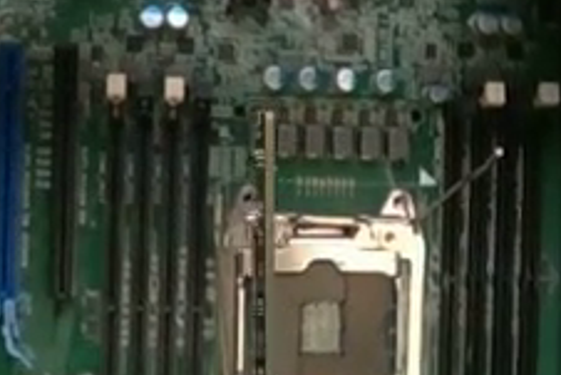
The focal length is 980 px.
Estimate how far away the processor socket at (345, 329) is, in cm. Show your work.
Actual size ≈ 7.4 cm
Opposite edges: (222, 329), (420, 329)
Size in the image = 420 − 222 = 198 px
Depth = focal length × actual size / size in the image = 980 × 7.4 / 198 = 36.6 cm
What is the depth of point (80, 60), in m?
0.359
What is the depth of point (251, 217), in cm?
36.1
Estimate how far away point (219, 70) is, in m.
0.362
